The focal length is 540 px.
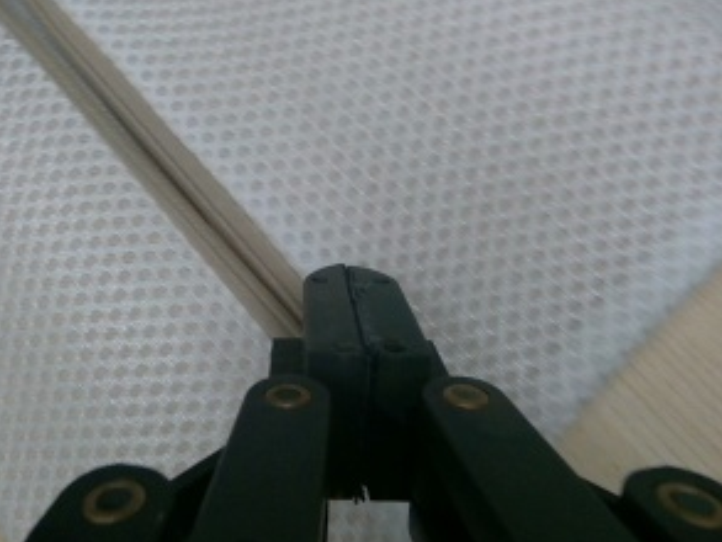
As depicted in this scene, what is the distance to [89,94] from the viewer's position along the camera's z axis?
0.125 metres

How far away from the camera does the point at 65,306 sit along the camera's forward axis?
0.116m

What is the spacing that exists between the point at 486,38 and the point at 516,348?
71 mm

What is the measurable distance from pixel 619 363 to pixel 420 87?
7.4cm

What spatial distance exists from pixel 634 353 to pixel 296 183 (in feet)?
0.263

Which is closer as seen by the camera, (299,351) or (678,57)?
(299,351)

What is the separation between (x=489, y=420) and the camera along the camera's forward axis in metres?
0.064

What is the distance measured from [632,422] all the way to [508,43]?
8.7cm

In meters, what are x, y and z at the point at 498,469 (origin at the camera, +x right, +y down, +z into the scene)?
(0.014, 0.020, 0.056)

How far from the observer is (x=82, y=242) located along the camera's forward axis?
11.8 cm

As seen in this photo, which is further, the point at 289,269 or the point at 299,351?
the point at 289,269

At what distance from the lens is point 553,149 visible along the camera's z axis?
0.409ft

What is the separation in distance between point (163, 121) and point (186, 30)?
2.3 centimetres

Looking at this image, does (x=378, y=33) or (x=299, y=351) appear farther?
(x=378, y=33)

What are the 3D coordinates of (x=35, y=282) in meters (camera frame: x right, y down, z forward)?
(-0.076, 0.003, 0.116)

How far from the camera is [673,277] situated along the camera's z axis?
120 mm

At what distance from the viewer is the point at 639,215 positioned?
0.401ft

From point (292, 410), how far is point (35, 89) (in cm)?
11.3

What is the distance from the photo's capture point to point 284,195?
122mm

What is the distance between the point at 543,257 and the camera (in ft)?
0.396

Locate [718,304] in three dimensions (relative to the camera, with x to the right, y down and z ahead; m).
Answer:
(0.073, 0.007, 0.118)
